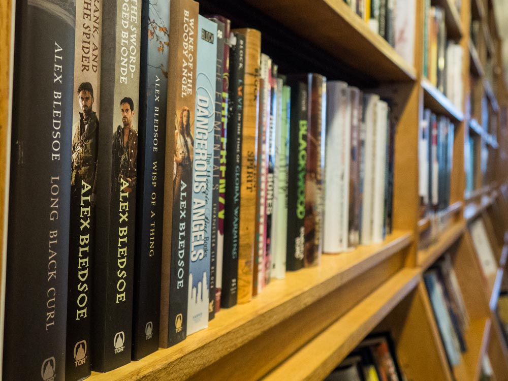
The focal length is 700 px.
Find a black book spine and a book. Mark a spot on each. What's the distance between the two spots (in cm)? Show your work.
Black book spine: pixel (216, 170), depth ≈ 50.8 cm
Book: pixel (202, 177), depth ≈ 49.0 cm
Gap in the image plane ≈ 1.0 cm
Depth gap = 50.8 − 49.0 = 1.8 cm
Total distance = √(gap in the image plane² + depth gap²) = √(1.0² + 1.8²) = 2.1 cm
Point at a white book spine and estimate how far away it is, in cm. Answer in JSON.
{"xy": [332, 166], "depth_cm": 72.7}
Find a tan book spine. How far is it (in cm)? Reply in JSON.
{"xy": [249, 164], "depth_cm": 54.4}
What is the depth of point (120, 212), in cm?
43.3
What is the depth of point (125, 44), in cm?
43.3
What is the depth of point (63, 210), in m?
0.40
